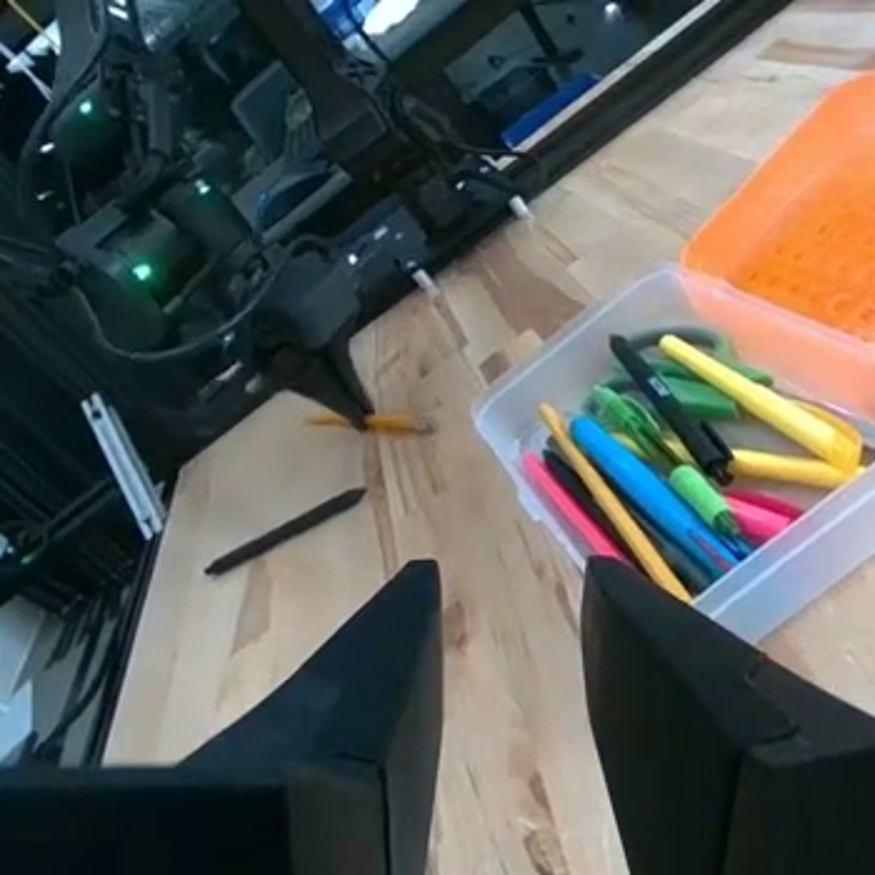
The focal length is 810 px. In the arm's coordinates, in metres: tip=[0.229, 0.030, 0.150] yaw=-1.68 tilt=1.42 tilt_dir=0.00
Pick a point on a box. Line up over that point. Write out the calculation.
Box: pixel (833, 371)
Going straight down, the gripper lands: below the image
Error right in the image ≈ 0.077 m
Error up in the image ≈ 0.199 m
Image right, in the arm's axes = (cos(yaw), sin(yaw)) = (cos(-1.68), sin(-1.68)) = (-0.109, -0.994)
Image up, in the arm's axes = (-sin(yaw), cos(yaw)) = (0.994, -0.109)
Move = error right * image right + error up * image up = 0.077 * (-0.109, -0.994) + 0.199 * (0.994, -0.109) = (0.189, -0.098) m
New position = tip + move = (0.229, 0.030) + (0.189, -0.098) = (0.418, -0.068) m
Length of the move = sqrt(0.189^2 + (-0.098)^2) = 0.213 m
Lined up before the move (within 0.02 m)? 0.213 >= 0.02, so no
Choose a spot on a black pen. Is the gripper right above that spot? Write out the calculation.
Black pen: pixel (711, 453)
Going straight down, the gripper lands: below the image
Error right in the image ≈ 0.021 m
Error up in the image ≈ 0.193 m
Image right, in the arm's axes = (cos(yaw), sin(yaw)) = (cos(-1.68), sin(-1.68)) = (-0.109, -0.994)
Image up, in the arm's axes = (-sin(yaw), cos(yaw)) = (0.994, -0.109)
Move = error right * image right + error up * image up = 0.021 * (-0.109, -0.994) + 0.193 * (0.994, -0.109) = (0.190, -0.042) m
New position = tip + move = (0.229, 0.030) + (0.190, -0.042) = (0.419, -0.012) m
Length of the move = sqrt(0.190^2 + (-0.042)^2) = 0.195 m
Lined up (within 0.02 m)? 0.195 >= 0.02, so no
